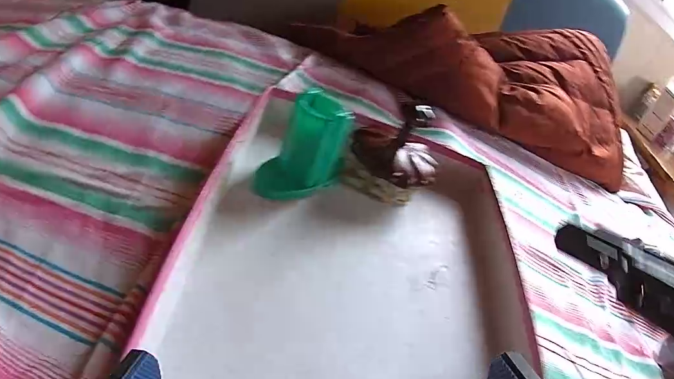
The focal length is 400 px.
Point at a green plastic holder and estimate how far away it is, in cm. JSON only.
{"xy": [310, 160], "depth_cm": 24.0}
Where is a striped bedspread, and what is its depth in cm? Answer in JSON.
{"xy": [13, 154], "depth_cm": 20.9}
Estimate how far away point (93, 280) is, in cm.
17.6
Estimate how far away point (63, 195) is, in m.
0.202
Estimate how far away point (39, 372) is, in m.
0.134
